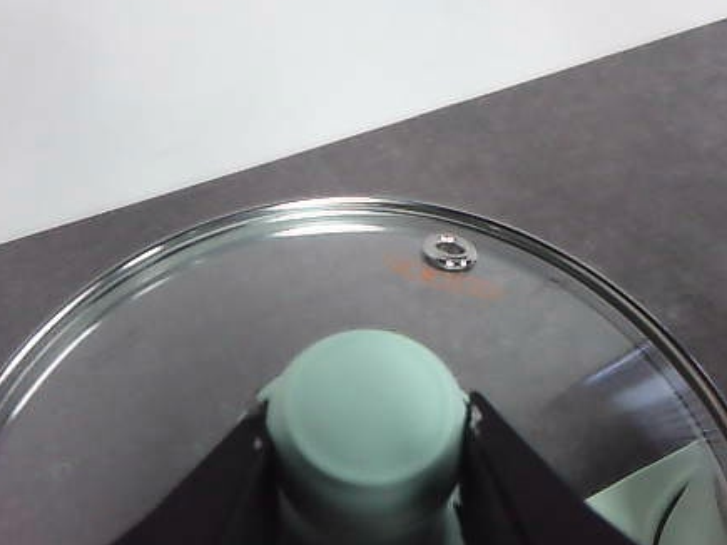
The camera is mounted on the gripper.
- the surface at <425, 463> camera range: 4.2 in.
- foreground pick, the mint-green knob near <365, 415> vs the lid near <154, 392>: The mint-green knob.
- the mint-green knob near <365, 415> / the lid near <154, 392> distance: 2.5 in.
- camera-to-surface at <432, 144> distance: 26.1 in.
